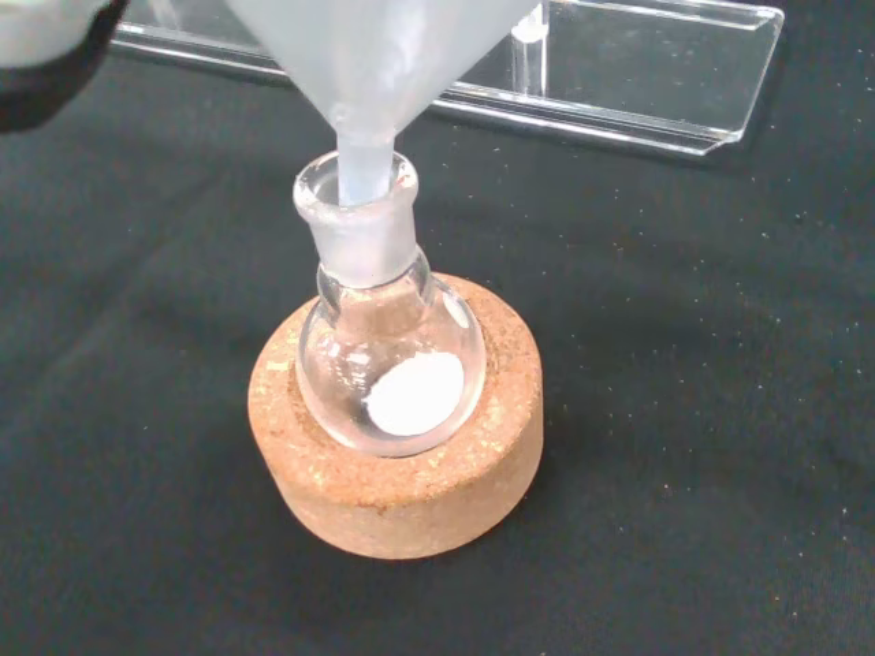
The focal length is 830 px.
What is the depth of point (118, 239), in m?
0.311
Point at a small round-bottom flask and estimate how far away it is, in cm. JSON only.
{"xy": [390, 365], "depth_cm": 19.2}
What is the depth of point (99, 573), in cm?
22.3
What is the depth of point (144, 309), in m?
0.286
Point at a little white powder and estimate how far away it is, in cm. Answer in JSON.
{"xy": [417, 395], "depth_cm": 19.4}
